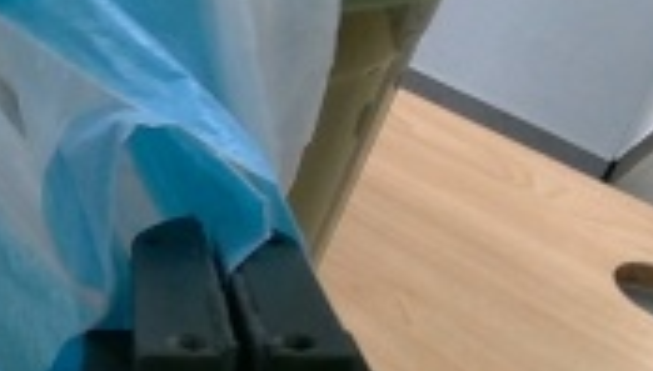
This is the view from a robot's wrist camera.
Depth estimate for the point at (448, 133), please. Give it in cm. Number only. 56
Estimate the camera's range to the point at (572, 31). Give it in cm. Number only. 182
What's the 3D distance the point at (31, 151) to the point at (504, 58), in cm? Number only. 187
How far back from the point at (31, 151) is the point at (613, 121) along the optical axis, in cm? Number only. 176
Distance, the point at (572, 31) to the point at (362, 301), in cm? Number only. 155
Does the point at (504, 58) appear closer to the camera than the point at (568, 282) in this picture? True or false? False
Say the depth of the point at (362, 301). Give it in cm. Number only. 39
